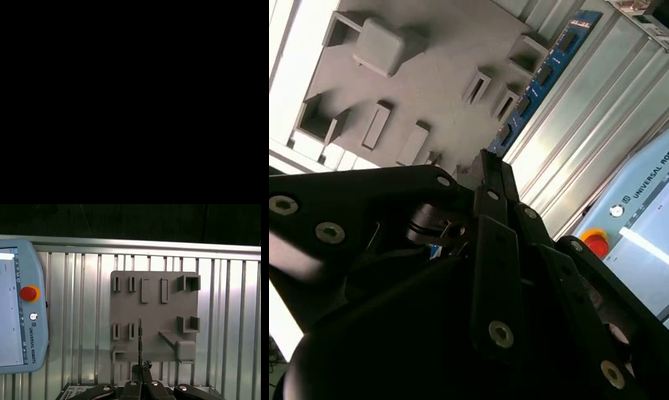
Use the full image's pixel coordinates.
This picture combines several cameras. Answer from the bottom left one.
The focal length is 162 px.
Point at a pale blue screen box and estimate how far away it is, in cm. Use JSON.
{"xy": [20, 327], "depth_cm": 35.1}
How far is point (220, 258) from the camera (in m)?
0.393
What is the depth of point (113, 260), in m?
0.384
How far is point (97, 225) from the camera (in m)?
1.177
